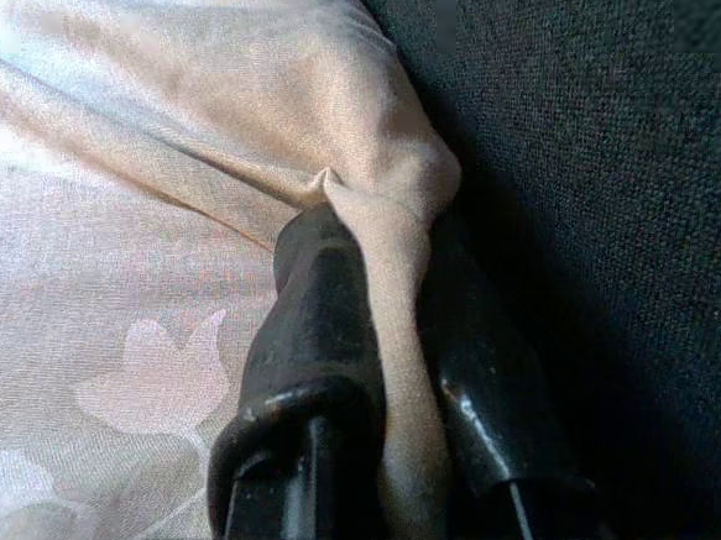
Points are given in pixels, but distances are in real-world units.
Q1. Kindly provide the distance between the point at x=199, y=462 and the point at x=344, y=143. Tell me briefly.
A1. Somewhere around 0.060 metres.

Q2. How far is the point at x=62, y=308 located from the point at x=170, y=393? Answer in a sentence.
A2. My estimate is 0.028 metres.

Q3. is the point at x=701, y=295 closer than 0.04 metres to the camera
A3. No.

